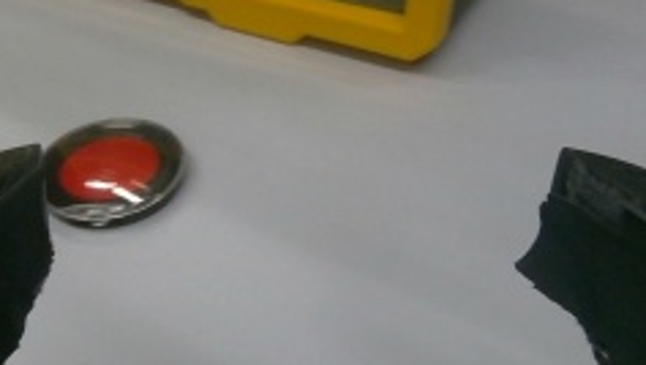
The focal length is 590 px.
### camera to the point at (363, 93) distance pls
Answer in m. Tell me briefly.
Along the camera's viewing axis, the point at (363, 93) is 0.291 meters out.

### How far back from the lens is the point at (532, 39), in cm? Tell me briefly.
Relative to the camera, the point at (532, 39) sits at a depth of 33.4 centimeters.

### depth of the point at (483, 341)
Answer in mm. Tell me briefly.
Seen from the camera, the point at (483, 341) lies at a depth of 192 millimeters.

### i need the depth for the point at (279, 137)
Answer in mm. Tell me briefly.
In camera coordinates, the point at (279, 137) has a depth of 263 millimeters.

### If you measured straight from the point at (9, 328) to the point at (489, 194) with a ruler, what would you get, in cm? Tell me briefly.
As the crow flies, the point at (9, 328) to the point at (489, 194) is 19.8 centimeters.

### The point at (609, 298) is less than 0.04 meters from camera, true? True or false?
false

